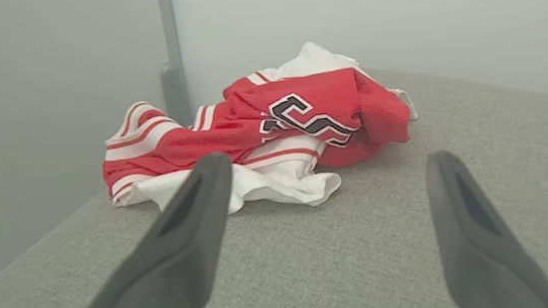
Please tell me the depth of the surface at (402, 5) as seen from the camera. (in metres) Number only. 0.665
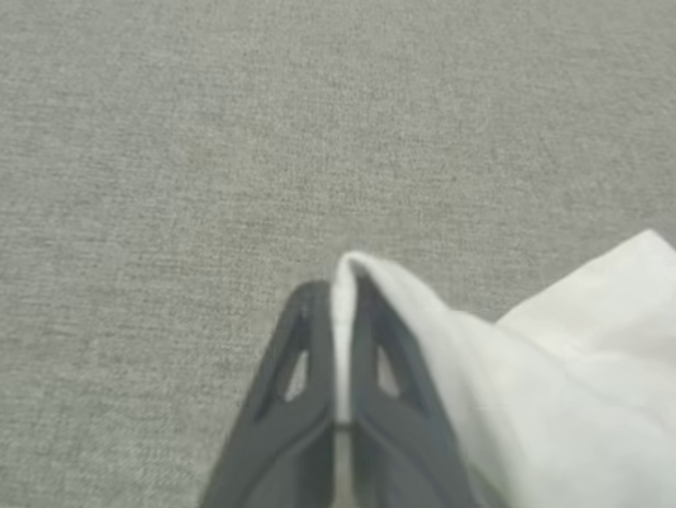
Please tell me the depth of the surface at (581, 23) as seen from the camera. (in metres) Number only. 0.322
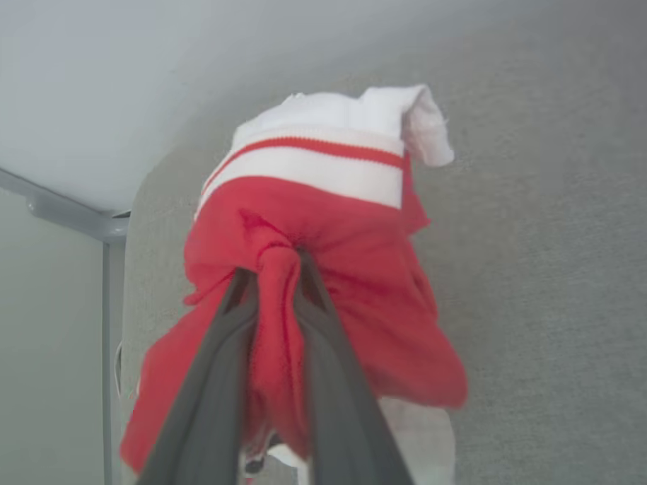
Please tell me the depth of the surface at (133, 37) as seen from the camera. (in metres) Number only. 0.356
